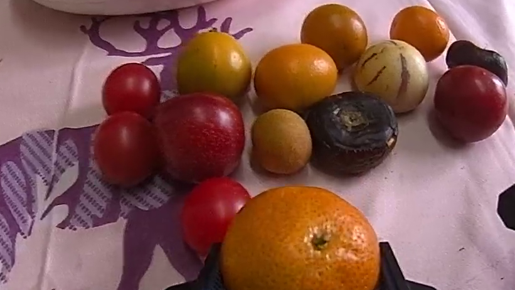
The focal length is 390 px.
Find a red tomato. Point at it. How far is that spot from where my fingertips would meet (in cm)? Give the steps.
Where the fingertips would meet: pixel (298, 258), depth ≈ 13.1 cm
Red tomato: pixel (212, 201), depth ≈ 13.3 cm
Ahead = object depth − fingertip depth = 13.3 − 13.1 = 0.2 cm
Right of the fingertips ≈ -3.0 cm
Down from the fingertips ≈ -1.9 cm
Straight-line distance = √(ahead² + right² + down²) = √(0.2² + (-3.0)² + (-1.9)²) = 3.6 cm
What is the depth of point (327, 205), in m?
0.104
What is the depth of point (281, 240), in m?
0.094
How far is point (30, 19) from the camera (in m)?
0.213
